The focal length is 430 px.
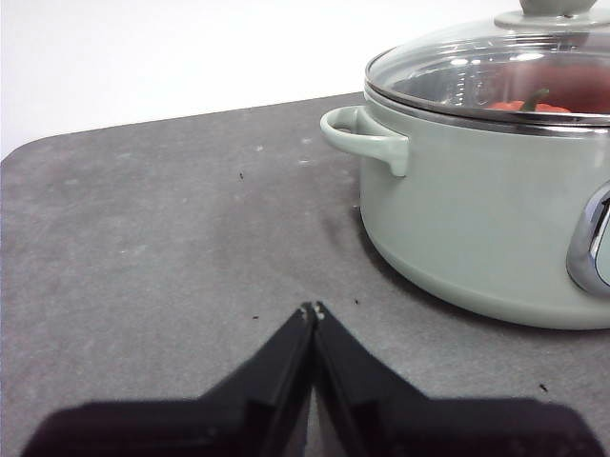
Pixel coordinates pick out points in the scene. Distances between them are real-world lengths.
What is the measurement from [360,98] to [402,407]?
0.736 meters

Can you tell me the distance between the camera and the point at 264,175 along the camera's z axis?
20.26 inches

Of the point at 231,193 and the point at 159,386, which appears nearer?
the point at 159,386

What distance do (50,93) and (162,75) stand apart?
0.584 feet

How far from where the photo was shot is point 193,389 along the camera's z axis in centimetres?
26.2

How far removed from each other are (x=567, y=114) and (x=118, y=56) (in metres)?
0.692

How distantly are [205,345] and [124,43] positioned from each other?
587 mm

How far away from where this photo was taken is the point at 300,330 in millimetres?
108

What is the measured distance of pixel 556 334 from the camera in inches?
10.56

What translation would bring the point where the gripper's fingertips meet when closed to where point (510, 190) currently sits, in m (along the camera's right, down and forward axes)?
(0.098, -0.046, 0.082)

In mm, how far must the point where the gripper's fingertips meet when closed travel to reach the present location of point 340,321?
170

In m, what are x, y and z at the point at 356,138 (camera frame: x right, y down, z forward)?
(0.026, -0.052, 0.249)

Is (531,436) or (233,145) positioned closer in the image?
(531,436)

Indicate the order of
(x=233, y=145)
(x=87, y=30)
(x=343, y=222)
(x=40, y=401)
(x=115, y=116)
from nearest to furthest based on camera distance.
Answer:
(x=40, y=401), (x=343, y=222), (x=233, y=145), (x=87, y=30), (x=115, y=116)

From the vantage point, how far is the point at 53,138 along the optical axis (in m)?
0.712

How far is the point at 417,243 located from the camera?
10.72 inches

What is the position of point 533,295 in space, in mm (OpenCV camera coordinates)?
(122, 37, 240)

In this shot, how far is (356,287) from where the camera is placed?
12.84 inches

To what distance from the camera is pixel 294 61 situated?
75.6 centimetres

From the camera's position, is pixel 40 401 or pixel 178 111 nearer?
pixel 40 401

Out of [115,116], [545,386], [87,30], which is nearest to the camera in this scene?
[545,386]

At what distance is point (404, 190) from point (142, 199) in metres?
0.334

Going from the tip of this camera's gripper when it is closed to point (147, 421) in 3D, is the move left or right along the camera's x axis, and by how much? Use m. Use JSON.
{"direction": "left", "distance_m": 0.020}

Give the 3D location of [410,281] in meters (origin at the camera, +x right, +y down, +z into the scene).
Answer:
(0.074, 0.039, 0.324)

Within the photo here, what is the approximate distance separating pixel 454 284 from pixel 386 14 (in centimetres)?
62.9

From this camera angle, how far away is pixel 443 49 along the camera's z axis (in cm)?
36.6

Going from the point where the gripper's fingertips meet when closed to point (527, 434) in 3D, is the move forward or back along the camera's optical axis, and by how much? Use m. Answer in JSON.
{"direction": "back", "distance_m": 0.080}
